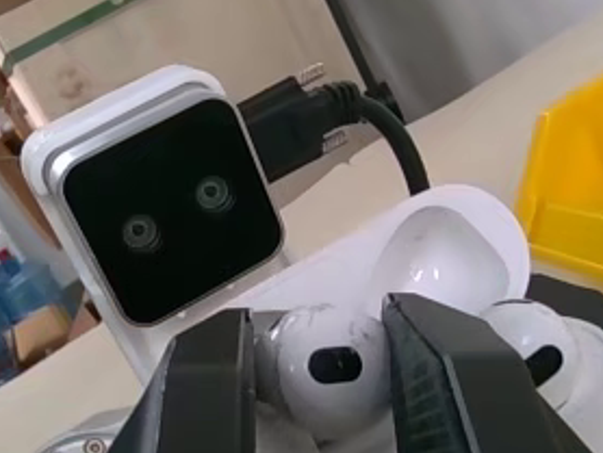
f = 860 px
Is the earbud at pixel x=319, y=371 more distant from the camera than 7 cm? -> Yes.
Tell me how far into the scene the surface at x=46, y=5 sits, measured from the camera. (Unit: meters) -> 0.953 m.
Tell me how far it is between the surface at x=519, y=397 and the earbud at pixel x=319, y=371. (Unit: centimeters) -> 3.0 cm.
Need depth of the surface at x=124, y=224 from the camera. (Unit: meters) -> 0.175 m.
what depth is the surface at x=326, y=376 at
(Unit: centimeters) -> 9.8 cm.
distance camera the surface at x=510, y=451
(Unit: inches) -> 2.6 in.
